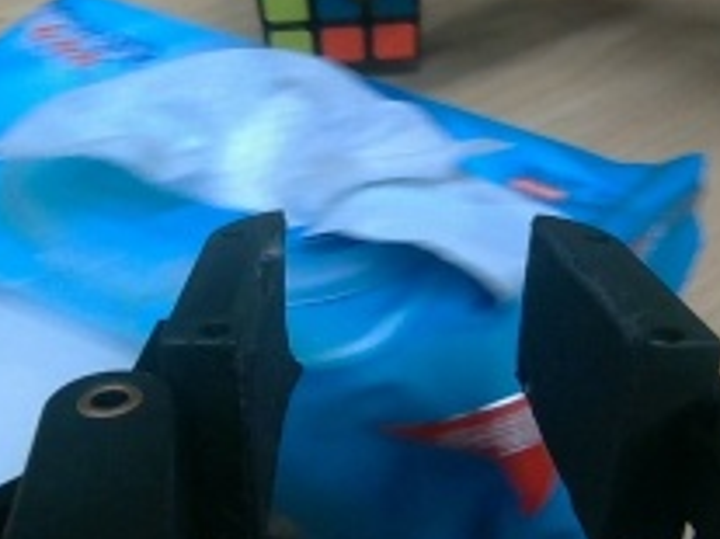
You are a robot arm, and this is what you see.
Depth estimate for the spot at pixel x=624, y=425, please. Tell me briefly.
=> The depth of the spot at pixel x=624, y=425 is 3.0 inches.
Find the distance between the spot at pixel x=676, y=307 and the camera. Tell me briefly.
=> The spot at pixel x=676, y=307 sits 3.2 inches from the camera.
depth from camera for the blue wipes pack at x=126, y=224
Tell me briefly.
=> Looking through the camera, the blue wipes pack at x=126, y=224 is about 6.4 inches away.
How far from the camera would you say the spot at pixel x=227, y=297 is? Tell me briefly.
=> The camera sees the spot at pixel x=227, y=297 at a depth of 3.3 inches.
